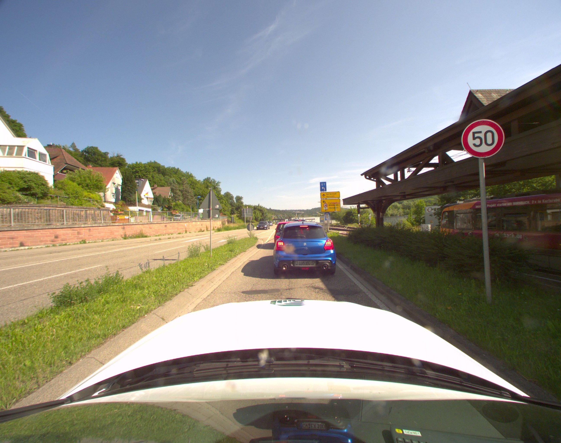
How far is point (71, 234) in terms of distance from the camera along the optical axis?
1390cm

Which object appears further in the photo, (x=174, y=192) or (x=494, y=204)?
(x=174, y=192)

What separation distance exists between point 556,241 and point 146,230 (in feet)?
94.1

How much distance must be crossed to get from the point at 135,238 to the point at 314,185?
1659cm

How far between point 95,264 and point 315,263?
8033mm

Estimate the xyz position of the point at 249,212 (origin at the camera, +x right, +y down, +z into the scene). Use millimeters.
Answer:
(-10051, -2093, 60967)

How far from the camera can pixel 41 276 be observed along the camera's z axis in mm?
6069

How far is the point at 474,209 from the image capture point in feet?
51.7

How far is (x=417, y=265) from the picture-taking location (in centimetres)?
568

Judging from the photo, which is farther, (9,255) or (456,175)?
(9,255)

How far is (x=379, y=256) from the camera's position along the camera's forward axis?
740 cm

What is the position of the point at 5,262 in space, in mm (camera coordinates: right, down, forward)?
(-11140, 1647, 8391)

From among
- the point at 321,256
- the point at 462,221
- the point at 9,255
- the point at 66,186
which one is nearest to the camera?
the point at 321,256

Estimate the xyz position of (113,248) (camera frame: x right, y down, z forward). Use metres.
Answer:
(-10.02, 1.66, 12.29)

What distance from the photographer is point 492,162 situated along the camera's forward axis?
4.48 m

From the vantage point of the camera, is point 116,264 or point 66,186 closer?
point 116,264

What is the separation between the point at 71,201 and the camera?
21255mm

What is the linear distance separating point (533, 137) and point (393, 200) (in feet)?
32.0

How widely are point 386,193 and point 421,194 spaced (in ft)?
9.10

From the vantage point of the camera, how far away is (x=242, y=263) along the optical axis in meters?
7.50

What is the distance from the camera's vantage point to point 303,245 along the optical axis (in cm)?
558

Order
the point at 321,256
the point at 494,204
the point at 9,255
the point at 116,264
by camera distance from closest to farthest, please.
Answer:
the point at 321,256 < the point at 116,264 < the point at 9,255 < the point at 494,204

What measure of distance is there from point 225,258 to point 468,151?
705cm
